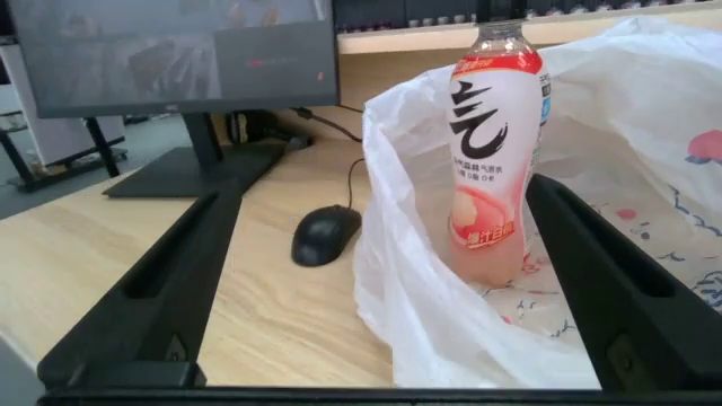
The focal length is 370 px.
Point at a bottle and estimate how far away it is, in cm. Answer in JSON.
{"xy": [500, 105], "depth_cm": 23.2}
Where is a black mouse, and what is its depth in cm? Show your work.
Location: (329, 224)
Edge pixels: (301, 265), (341, 207)
Size in the image = √((341 − 301)² + (265 − 207)²) = 70 px
Physical size ≈ 7.5 cm
Depth = focal length × physical size ÷ size in the image = 370 × 7.5 ÷ 70 = 39.6 cm
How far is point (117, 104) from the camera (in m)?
0.556
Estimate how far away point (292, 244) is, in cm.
37.2
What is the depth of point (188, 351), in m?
0.081
